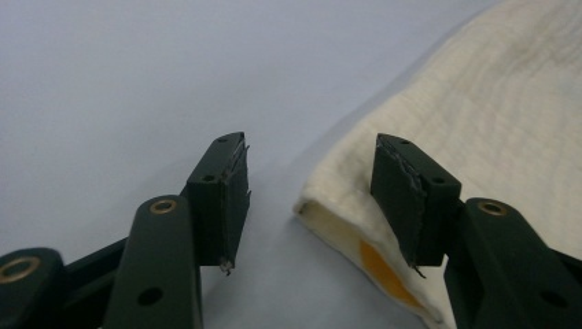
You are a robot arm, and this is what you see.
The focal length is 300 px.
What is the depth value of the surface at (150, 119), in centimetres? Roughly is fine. ~13 cm.
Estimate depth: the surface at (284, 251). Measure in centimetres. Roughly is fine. ~11 cm.
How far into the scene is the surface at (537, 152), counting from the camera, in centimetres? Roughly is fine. ~15 cm.
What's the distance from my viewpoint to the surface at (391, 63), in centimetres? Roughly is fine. ~17 cm.
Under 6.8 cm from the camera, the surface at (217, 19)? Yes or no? No.
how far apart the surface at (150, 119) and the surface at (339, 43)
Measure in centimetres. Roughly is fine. ~11 cm.
